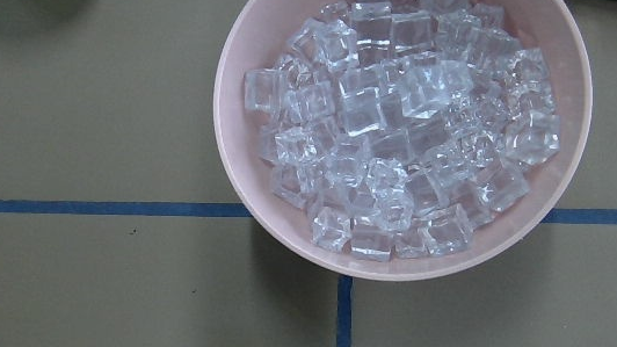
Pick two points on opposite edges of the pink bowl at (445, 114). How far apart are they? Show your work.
True span ≈ 20.4 cm
Edges: (213, 114), (589, 114)
Span in pixels = 589 − 213 = 376 px
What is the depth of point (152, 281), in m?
0.398
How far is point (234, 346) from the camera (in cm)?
38.5
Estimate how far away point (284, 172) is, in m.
0.337
